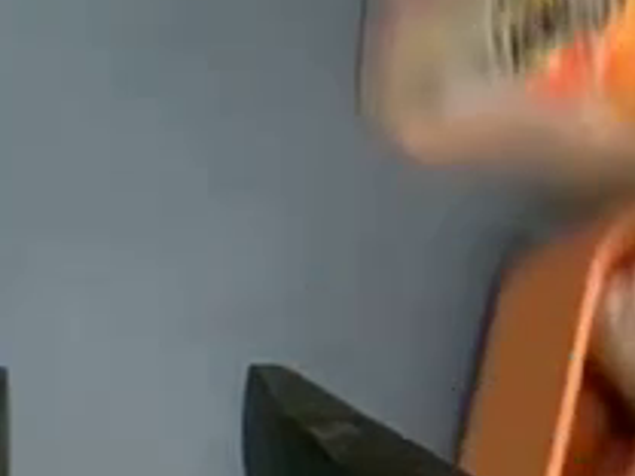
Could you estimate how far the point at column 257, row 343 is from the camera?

29.1 centimeters

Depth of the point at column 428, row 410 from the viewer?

31.8 centimeters

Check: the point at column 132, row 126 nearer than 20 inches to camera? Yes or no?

yes

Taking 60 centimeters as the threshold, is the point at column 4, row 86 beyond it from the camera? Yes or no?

no

